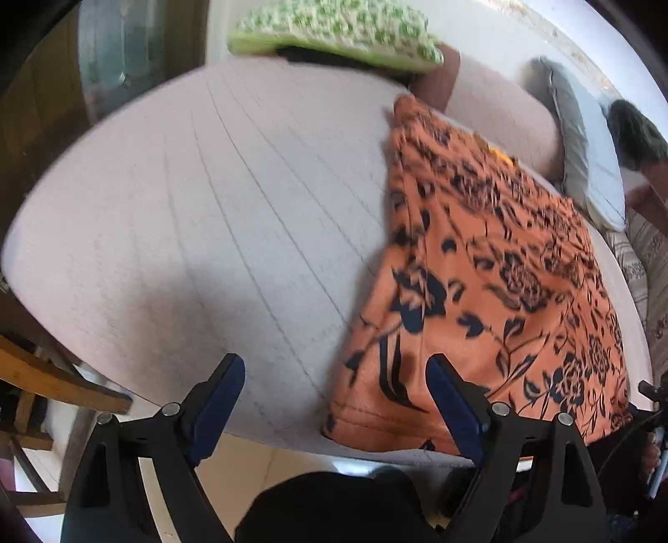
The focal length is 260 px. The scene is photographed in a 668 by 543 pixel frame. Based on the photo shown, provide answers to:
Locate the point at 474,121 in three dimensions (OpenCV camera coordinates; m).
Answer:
(0.388, -0.453, 0.516)

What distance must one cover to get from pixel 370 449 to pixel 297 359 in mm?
62

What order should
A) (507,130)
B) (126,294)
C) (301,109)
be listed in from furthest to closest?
(507,130), (301,109), (126,294)

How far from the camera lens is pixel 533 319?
0.546ft

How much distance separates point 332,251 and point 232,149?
0.511ft

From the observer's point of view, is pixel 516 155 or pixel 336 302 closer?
pixel 336 302

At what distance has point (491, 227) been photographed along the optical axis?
0.21 metres

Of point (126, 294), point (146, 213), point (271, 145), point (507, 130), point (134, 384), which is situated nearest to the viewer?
point (134, 384)

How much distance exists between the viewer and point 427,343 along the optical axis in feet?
0.45

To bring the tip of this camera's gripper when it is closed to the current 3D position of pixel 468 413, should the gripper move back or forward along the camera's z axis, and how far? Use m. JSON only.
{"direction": "back", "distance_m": 0.064}

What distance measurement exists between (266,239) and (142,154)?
0.21 m

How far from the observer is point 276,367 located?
12.6 centimetres

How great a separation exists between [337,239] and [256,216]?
60 millimetres

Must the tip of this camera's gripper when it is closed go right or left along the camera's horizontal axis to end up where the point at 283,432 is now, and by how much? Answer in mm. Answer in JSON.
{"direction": "left", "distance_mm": 25}

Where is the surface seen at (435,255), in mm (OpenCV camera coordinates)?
(72, -22, 168)

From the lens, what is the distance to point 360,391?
0.12 metres

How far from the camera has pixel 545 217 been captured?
29.6 cm

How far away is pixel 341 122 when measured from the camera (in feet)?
0.97

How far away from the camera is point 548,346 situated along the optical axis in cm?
14.6

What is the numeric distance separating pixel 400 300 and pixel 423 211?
3.62 inches

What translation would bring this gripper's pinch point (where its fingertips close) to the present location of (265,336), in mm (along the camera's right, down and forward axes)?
(-36, -8, 3)

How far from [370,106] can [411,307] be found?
39.7 centimetres

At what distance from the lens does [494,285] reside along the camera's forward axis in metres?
0.17

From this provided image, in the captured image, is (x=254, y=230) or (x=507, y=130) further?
(x=507, y=130)

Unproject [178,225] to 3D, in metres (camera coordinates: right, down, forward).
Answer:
(-0.113, -0.044, 0.159)

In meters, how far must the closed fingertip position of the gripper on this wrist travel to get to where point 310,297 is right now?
0.04
